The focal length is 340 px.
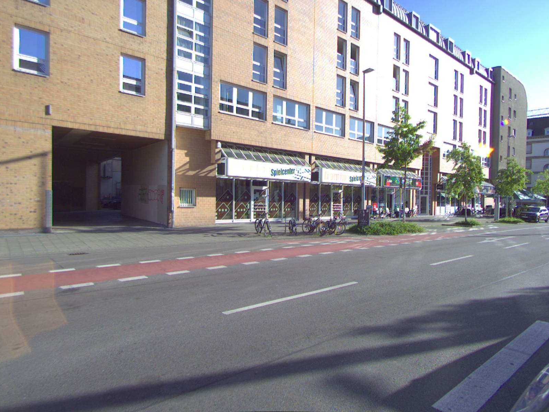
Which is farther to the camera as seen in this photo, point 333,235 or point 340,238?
point 333,235

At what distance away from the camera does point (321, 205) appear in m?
26.0

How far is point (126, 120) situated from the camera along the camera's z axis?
16.0m

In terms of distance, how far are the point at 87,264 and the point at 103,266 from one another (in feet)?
1.65

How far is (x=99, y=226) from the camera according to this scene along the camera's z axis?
15.9m

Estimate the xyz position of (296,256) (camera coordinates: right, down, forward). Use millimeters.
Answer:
(643, 1398, 9844)

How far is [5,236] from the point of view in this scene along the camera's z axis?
12.4m

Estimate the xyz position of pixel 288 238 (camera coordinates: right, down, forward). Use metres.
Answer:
(0.60, 1.38, 14.94)

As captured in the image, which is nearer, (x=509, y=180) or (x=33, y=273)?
(x=33, y=273)

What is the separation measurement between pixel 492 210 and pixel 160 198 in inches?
1490

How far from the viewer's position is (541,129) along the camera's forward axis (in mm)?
71353

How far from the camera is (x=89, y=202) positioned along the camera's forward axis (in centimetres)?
2999

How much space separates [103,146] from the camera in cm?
2107

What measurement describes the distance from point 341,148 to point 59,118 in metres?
18.3

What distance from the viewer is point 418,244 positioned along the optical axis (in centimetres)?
1304

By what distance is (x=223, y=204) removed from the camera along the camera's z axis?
20.5 m

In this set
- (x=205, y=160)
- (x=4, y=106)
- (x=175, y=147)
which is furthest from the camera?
(x=205, y=160)

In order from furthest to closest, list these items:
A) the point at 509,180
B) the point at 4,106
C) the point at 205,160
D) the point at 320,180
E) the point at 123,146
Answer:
1. the point at 509,180
2. the point at 320,180
3. the point at 123,146
4. the point at 205,160
5. the point at 4,106

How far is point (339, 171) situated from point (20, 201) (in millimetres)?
18849

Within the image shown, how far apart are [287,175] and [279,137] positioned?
2434 mm

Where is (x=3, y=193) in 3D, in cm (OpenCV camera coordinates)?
(-1044, -46, 1326)

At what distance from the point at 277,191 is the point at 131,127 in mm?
10267

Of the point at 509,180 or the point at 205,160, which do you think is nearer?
the point at 205,160
